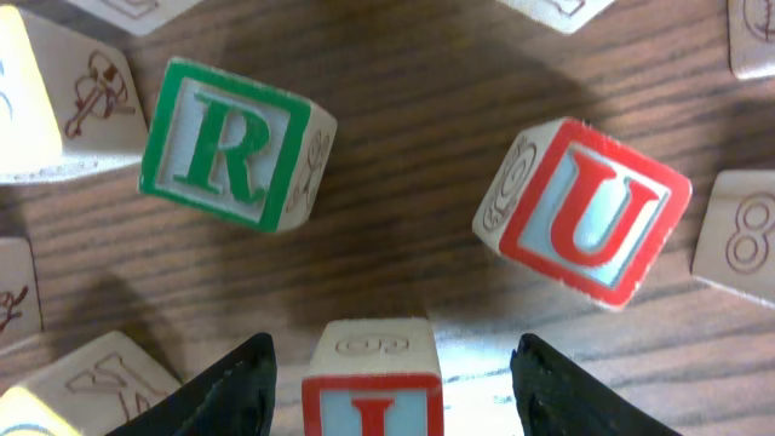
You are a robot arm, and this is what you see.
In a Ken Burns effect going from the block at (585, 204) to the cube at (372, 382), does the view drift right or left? left
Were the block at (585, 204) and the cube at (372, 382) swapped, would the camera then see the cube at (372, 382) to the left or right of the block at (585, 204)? right
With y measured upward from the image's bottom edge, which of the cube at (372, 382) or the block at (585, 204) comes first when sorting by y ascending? the cube
